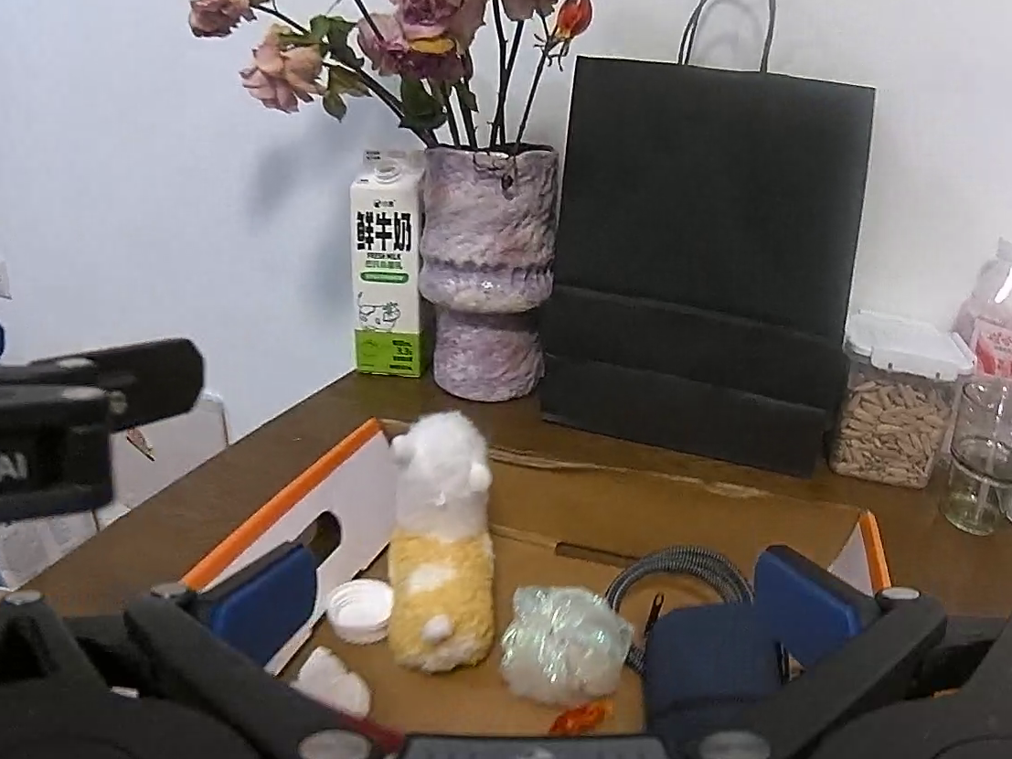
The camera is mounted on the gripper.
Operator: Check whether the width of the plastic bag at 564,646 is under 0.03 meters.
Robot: No.
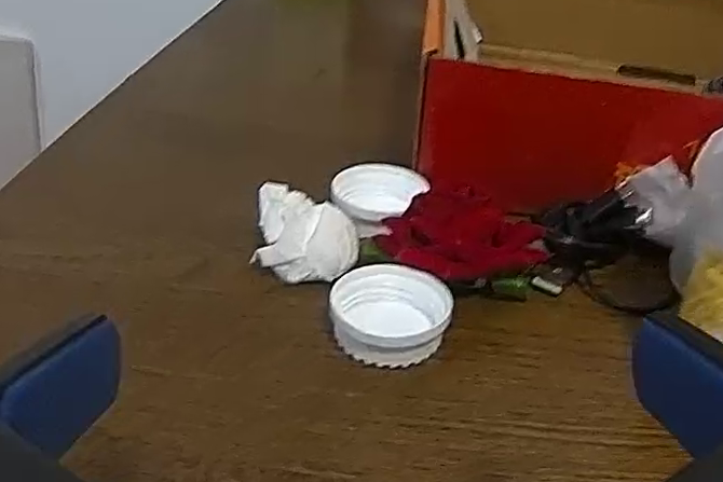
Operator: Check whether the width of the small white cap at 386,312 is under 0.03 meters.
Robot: No.
